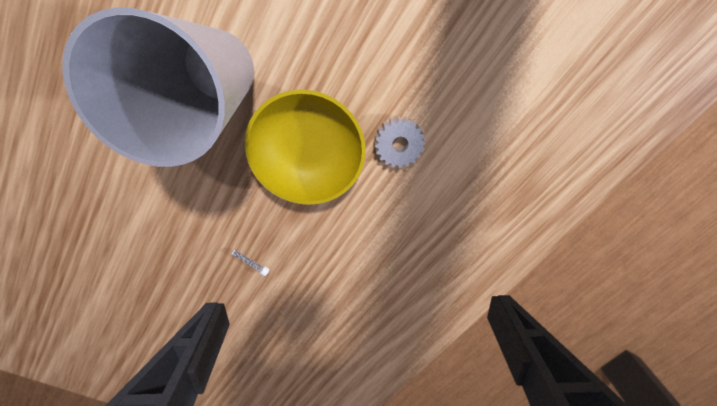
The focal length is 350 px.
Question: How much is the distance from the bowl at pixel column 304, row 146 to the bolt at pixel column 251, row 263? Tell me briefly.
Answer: approx 139 mm

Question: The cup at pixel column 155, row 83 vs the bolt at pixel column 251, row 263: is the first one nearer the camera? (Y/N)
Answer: Y

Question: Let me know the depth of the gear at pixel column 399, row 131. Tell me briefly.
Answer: About 291 mm.

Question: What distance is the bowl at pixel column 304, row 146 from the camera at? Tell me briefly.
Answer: About 305 mm from the camera.

